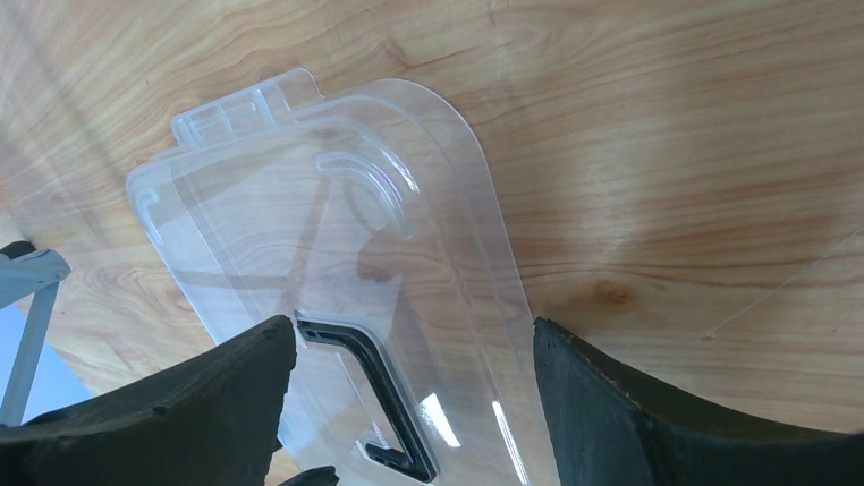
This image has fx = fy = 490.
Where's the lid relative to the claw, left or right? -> Left
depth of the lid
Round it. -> 18 centimetres
